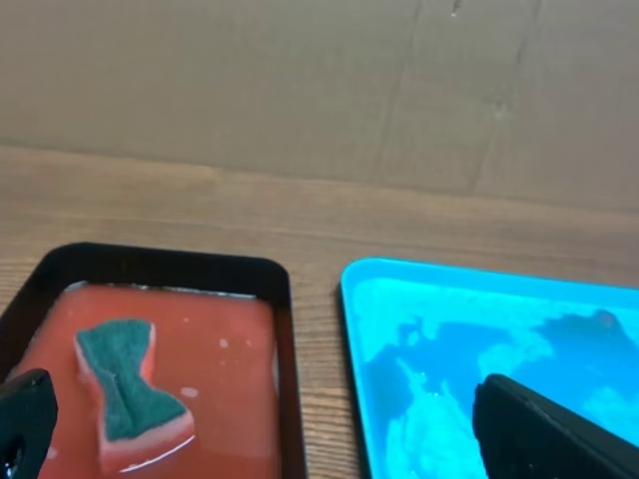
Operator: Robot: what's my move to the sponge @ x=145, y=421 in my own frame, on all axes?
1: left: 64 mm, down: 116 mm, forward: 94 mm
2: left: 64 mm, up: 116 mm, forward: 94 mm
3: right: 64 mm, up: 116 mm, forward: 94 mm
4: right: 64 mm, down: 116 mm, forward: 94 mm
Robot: 1
